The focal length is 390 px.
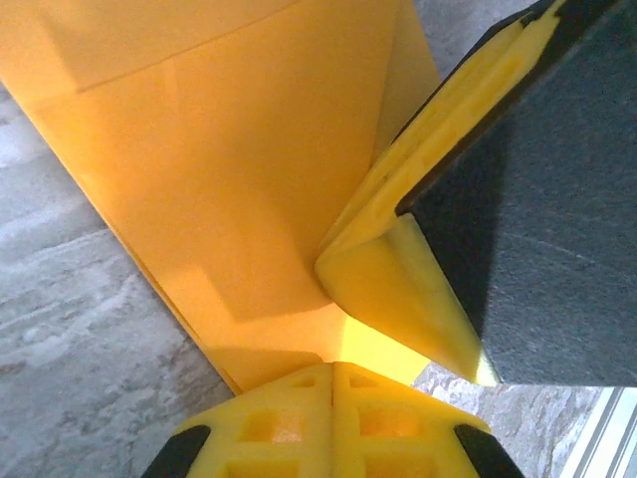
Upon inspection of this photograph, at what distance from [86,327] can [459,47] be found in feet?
0.40

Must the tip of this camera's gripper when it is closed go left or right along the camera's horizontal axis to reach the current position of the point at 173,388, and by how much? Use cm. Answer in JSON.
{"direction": "left", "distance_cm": 3.0}

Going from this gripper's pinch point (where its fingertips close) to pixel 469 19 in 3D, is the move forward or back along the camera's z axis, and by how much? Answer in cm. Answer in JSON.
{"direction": "forward", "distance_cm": 2.8}

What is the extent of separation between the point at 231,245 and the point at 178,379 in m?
0.03

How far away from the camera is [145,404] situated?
7.3cm

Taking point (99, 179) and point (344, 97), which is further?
point (344, 97)

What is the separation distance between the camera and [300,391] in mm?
75

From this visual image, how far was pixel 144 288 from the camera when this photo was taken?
0.236 ft

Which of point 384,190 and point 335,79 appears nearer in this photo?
point 384,190

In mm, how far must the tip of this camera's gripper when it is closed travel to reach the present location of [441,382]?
44

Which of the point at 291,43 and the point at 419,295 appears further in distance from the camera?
the point at 291,43

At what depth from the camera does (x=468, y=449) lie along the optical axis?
5.6cm

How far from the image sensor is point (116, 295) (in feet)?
0.23

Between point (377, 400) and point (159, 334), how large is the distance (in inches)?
1.68

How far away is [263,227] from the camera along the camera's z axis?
0.08m

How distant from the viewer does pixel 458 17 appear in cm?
11.8

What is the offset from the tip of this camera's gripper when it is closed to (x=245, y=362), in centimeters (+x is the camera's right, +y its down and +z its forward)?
(-1.8, -0.9, -1.0)

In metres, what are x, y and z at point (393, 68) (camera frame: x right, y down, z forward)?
(0.019, -0.046, 0.104)

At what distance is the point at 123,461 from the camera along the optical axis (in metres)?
0.07

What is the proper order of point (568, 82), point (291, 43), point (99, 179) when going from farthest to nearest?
point (291, 43), point (99, 179), point (568, 82)

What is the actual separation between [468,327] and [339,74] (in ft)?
0.22

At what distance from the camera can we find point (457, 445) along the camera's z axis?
57 millimetres

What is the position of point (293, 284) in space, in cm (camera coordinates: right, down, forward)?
(-0.7, 1.0, 8.9)

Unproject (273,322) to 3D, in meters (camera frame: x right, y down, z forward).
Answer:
(-0.011, 0.018, 0.086)

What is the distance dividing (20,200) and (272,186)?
0.04m

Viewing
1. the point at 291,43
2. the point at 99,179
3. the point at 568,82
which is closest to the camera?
the point at 568,82
